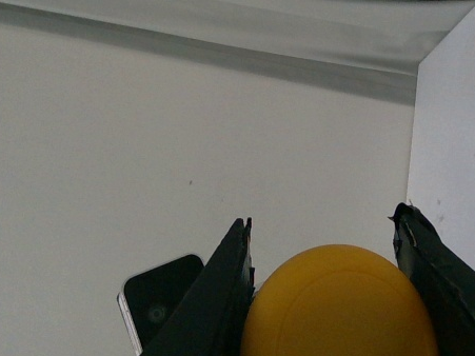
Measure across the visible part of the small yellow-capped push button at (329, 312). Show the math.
True span ≈ 3.3 cm
Endpoints: (250, 312), (426, 312)
Span in pixels = 426 − 250 = 176 px
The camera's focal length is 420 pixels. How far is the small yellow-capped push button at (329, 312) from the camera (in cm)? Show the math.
Distance from the camera = focal length × true span ÷ span in pixels = 420 × 3.3 ÷ 176 = 7.9 cm
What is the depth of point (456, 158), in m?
0.64
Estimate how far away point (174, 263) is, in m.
0.23
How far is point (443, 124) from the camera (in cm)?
70.2
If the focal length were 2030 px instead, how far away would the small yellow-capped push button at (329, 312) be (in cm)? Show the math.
Distance from the camera = focal length × true span ÷ span in pixels = 2030 × 3.3 ÷ 176 = 38.1 cm
